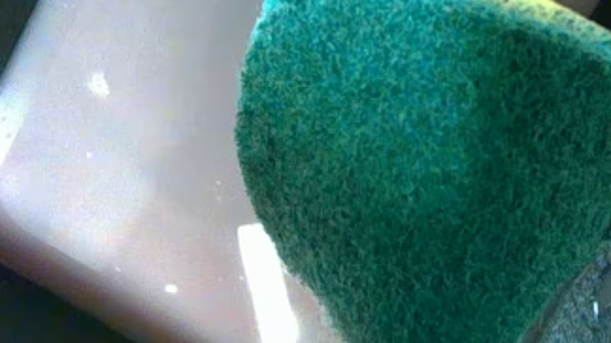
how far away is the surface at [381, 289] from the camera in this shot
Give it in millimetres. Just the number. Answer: 67
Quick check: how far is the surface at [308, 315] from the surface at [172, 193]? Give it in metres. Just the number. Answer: 0.070
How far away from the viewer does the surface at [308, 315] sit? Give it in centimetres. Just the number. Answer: 24.3
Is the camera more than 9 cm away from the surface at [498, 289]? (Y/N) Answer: N.
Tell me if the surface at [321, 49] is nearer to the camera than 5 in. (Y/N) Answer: Y.
